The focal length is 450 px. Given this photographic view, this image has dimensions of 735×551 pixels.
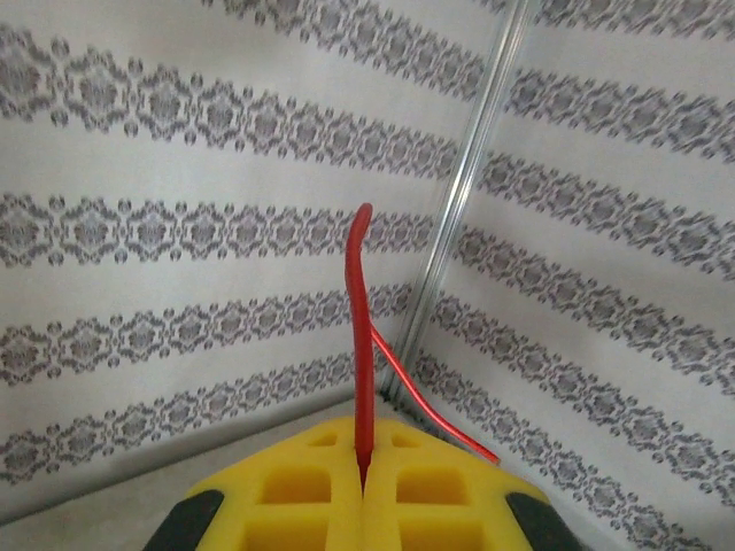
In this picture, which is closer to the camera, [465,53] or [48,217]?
[48,217]

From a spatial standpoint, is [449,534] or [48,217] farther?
[48,217]

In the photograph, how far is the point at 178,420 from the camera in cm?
62.9

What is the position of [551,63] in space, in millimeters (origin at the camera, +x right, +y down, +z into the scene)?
(295, -332, 689)

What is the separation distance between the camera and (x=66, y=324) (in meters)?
0.47

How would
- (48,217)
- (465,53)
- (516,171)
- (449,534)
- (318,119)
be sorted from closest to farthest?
(449,534)
(48,217)
(318,119)
(465,53)
(516,171)

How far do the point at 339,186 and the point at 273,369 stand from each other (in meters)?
0.30

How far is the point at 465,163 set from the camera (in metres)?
0.79

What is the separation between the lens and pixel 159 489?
585 millimetres

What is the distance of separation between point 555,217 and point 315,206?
1.234ft

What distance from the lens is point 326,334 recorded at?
76.7cm

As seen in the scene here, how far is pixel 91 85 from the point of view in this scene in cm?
40.3

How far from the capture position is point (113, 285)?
1.610 feet

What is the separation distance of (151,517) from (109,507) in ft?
0.17

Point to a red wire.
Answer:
(363, 344)

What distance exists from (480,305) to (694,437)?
356 millimetres

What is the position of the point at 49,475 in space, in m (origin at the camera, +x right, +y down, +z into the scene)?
(-0.367, 0.233, 0.529)

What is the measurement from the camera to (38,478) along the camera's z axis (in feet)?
1.70
